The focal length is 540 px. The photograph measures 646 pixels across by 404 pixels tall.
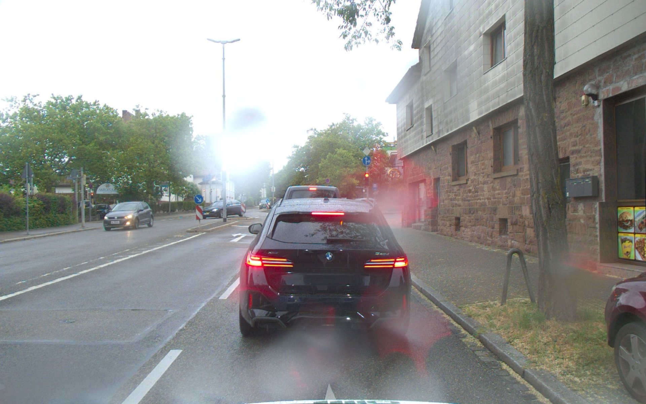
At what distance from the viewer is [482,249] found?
572 inches

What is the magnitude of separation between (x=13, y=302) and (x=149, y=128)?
171 ft

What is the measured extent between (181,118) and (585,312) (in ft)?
189

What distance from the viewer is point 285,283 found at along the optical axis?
5.23m

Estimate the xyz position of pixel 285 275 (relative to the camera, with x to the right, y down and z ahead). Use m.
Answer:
(-0.41, 0.71, 5.25)

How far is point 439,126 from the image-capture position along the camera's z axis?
780 inches

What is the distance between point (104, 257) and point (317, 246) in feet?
34.4

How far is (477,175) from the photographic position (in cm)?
1666

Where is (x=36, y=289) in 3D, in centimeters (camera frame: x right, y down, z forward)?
(-485, 143, 905)

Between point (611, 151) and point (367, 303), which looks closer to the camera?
point (367, 303)

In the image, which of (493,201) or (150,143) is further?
(150,143)

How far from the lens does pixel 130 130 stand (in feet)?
186

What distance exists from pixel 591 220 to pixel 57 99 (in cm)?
5725

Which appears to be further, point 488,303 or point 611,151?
point 611,151

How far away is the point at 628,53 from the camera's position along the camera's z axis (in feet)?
30.1

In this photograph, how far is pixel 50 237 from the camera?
24683 millimetres

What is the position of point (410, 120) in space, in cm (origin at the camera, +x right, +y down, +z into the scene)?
(381, -349, 2523)

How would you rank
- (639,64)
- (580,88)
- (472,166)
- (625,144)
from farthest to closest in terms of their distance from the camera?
(472,166) > (580,88) > (625,144) > (639,64)

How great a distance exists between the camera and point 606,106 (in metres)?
9.83

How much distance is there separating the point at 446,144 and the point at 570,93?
8.81 meters

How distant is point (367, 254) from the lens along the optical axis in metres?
5.30

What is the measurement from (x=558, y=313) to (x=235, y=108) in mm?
27931

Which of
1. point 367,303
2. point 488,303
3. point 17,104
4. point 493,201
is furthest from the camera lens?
point 17,104
